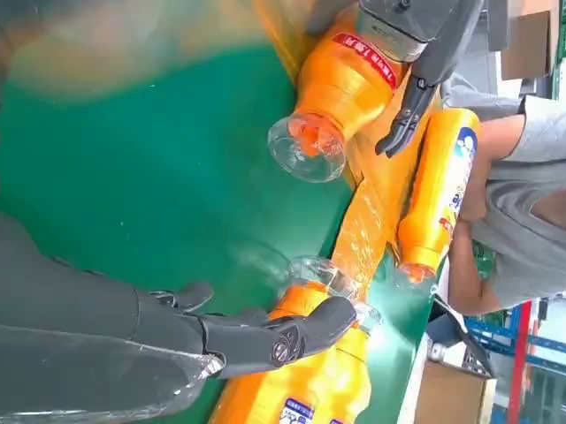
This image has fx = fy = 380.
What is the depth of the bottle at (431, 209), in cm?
58.3
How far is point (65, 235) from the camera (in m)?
0.20
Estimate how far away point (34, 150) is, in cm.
18.6
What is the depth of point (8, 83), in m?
0.17
